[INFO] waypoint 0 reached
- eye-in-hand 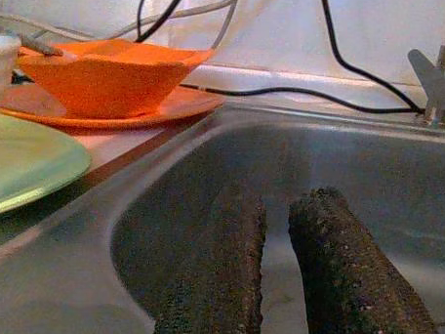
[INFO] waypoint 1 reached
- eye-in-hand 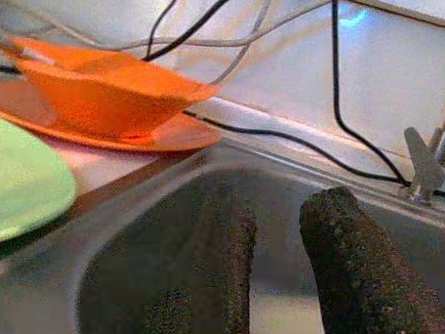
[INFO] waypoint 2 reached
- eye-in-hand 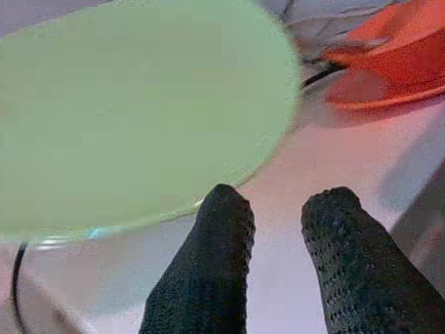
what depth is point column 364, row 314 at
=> ~0.06 metres
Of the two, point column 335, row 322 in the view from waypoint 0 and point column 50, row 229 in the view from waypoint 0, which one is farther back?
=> Point column 50, row 229 in the view from waypoint 0
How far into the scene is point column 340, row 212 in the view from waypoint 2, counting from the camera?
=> ~0.08 metres
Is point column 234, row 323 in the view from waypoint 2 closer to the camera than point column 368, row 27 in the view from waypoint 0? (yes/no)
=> Yes
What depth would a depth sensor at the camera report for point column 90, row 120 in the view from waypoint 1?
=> ~0.35 metres
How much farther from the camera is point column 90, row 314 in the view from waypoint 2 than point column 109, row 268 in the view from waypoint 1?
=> 0.05 metres
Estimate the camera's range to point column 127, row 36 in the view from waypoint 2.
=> ~0.28 metres
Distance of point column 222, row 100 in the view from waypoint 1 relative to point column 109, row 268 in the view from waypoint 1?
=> ~0.35 metres
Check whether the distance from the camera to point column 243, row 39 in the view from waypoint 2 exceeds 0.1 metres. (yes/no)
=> Yes
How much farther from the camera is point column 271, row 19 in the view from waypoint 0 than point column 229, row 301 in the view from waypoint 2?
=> 0.43 metres
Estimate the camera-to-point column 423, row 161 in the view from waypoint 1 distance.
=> ~0.40 metres
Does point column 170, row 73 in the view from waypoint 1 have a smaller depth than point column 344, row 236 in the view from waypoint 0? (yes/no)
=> No
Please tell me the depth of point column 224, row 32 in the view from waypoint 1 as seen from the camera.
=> ~0.50 metres
